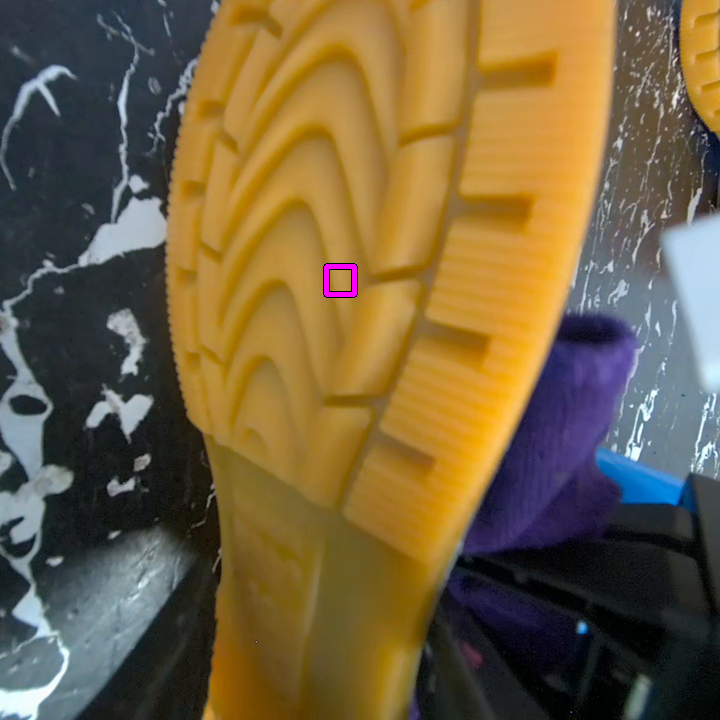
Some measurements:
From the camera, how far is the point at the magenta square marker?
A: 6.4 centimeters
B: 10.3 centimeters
A
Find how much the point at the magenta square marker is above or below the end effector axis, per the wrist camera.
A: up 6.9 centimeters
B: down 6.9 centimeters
A
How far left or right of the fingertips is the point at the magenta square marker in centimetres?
right 0.4 centimeters
